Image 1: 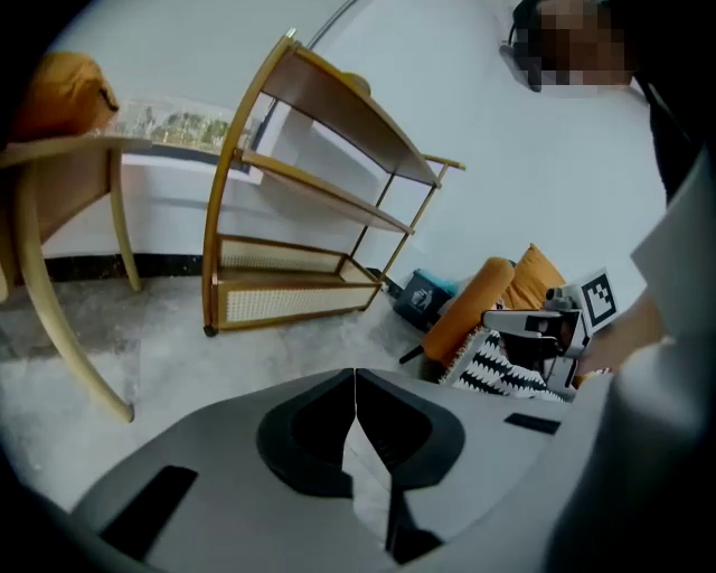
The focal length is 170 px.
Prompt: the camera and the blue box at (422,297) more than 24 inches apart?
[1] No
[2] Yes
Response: [2] Yes

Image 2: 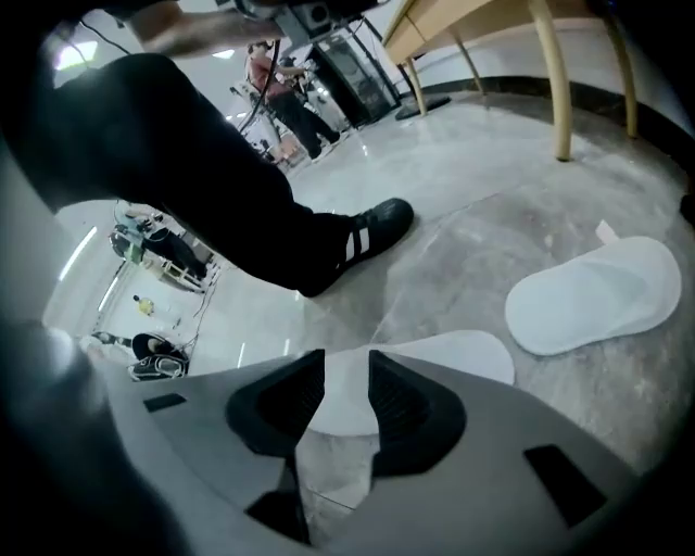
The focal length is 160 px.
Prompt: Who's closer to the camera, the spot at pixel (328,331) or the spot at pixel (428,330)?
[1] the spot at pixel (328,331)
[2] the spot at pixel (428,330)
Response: [2] the spot at pixel (428,330)

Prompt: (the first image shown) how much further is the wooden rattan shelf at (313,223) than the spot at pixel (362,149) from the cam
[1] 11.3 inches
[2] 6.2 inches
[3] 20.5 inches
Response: [2] 6.2 inches

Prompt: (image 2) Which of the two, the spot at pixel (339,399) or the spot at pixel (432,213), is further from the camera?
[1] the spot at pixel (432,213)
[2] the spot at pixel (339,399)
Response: [1] the spot at pixel (432,213)

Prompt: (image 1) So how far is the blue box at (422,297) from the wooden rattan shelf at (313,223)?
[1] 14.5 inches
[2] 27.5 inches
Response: [2] 27.5 inches

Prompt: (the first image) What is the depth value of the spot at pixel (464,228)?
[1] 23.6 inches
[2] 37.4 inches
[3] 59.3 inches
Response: [2] 37.4 inches

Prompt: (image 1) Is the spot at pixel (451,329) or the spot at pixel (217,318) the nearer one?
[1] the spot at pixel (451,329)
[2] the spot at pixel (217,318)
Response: [2] the spot at pixel (217,318)

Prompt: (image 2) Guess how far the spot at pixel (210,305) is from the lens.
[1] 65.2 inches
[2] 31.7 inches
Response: [2] 31.7 inches

